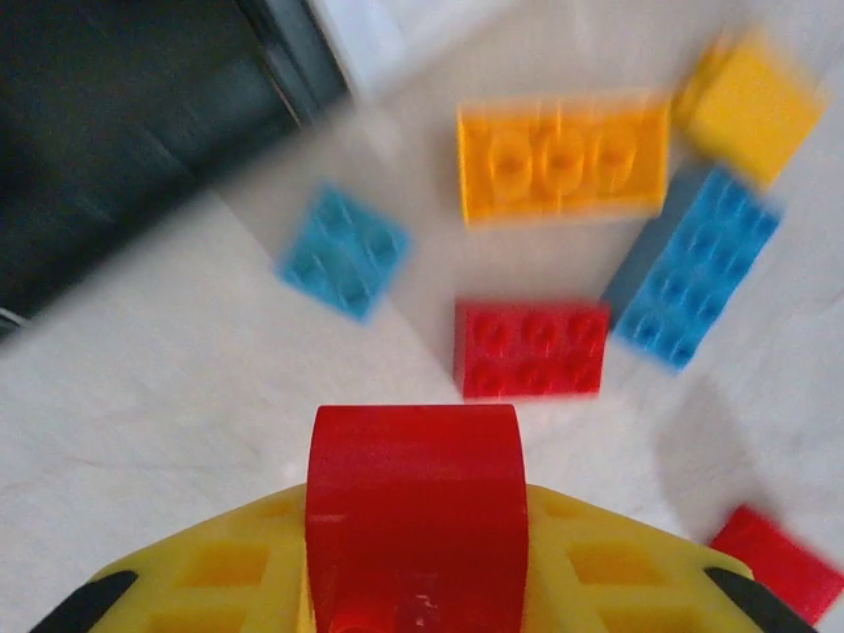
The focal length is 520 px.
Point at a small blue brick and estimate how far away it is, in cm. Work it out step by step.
Pixel: (346, 251)
Endpoints: (299, 229), (391, 279)
Apparent span = √((391 - 299)² + (279 - 229)²) = 105 px
Physical span ≈ 3.0 cm
Depth = focal length · physical span / apparent span = 520 · 3.0 / 105 = 14.9 cm
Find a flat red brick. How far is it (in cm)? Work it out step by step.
Pixel: (533, 346)
Endpoints: (454, 350), (604, 350)
Apparent span = 604 - 454 = 150 px
Physical span ≈ 5.0 cm
Depth = focal length · physical span / apparent span = 520 · 5.0 / 150 = 17.3 cm
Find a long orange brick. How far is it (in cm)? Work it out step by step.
Pixel: (562, 158)
Endpoints: (458, 166), (668, 158)
Apparent span = √((668 - 458)² + (166 - 158)²) = 210 px
Physical span ≈ 6.5 cm
Depth = focal length · physical span / apparent span = 520 · 6.5 / 210 = 16.1 cm
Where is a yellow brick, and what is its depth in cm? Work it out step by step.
Pixel: (752, 103)
Endpoints: (696, 68), (799, 144)
Apparent span = √((799 - 696)² + (144 - 68)²) = 128 px
Physical span ≈ 4.2 cm
Depth = focal length · physical span / apparent span = 520 · 4.2 / 128 = 17.1 cm
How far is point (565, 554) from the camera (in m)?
0.067
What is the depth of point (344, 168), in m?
0.166
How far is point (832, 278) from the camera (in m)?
0.200
